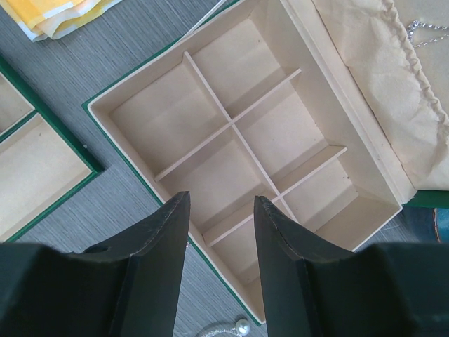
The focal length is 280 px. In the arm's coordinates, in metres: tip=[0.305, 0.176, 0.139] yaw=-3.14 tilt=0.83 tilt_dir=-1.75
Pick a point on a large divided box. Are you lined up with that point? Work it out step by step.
Large divided box: at (201, 142)
Where the gripper would land if lowered straight down: (198, 179)
Offset right in the picture ≈ 0.000 m
Offset up in the picture ≈ 0.035 m
Picture right, in the arm's axes = (cos(yaw), sin(yaw)) = (cos(-3.14), sin(-3.14)) = (-1.000, -0.002)
Picture up, in the arm's axes = (-sin(yaw), cos(yaw)) = (0.002, -1.000)
Move = offset right · picture right + offset up · picture up = 0.000 · (-1.000, -0.002) + 0.035 · (0.002, -1.000) = (0.000, -0.035) m
Goal = tip + move = (0.305, 0.176) + (0.000, -0.035) = (0.305, 0.141) m
Length of the move = √(0.000² + (-0.035)²) = 0.035 m
Lined up (within 0.02 m)? 0.035 ≥ 0.02, so no
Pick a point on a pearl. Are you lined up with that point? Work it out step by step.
Pearl: at (242, 326)
Where the gripper would land if lowered straight down: (198, 179)
Offset right in the picture ≈ 0.048 m
Offset up in the picture ≈ -0.158 m
Picture right, in the arm's axes = (cos(yaw), sin(yaw)) = (cos(-3.14), sin(-3.14)) = (-1.000, -0.002)
Picture up, in the arm's axes = (-sin(yaw), cos(yaw)) = (0.002, -1.000)
Move = offset right · picture right + offset up · picture up = 0.048 · (-1.000, -0.002) + (-0.158) · (0.002, -1.000) = (-0.048, 0.158) m
Goal = tip + move = (0.305, 0.176) + (-0.048, 0.158) = (0.257, 0.334) m
Length of the move = √((-0.048)² + 0.158²) = 0.165 m
Lined up (within 0.02 m)? 0.165 ≥ 0.02, so no
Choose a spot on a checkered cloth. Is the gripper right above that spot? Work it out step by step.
Checkered cloth: at (44, 19)
Where the gripper would land if lowered straight down: (198, 179)
Offset right in the picture ≈ -0.125 m
Offset up in the picture ≈ 0.131 m
Picture right, in the arm's axes = (cos(yaw), sin(yaw)) = (cos(-3.14), sin(-3.14)) = (-1.000, -0.002)
Picture up, in the arm's axes = (-sin(yaw), cos(yaw)) = (0.002, -1.000)
Move = offset right · picture right + offset up · picture up = -0.125 · (-1.000, -0.002) + 0.131 · (0.002, -1.000) = (0.125, -0.131) m
Goal = tip + move = (0.305, 0.176) + (0.125, -0.131) = (0.430, 0.045) m
Length of the move = √(0.125² + (-0.131)²) = 0.181 m
Lined up (within 0.02 m)? 0.181 ≥ 0.02, so no
